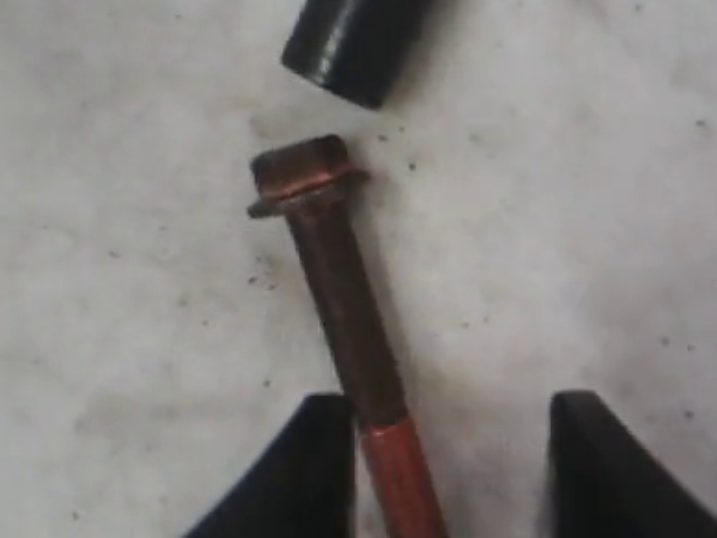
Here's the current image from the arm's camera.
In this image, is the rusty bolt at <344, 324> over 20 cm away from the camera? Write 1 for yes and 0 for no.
0
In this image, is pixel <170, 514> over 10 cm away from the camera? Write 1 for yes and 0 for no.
1
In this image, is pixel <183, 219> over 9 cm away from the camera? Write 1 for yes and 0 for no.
1
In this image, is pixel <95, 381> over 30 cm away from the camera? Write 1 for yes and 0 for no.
0
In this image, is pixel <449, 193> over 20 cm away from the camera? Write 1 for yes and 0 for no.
0
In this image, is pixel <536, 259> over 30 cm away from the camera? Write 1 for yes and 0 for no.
0
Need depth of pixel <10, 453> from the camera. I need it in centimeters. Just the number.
17.3
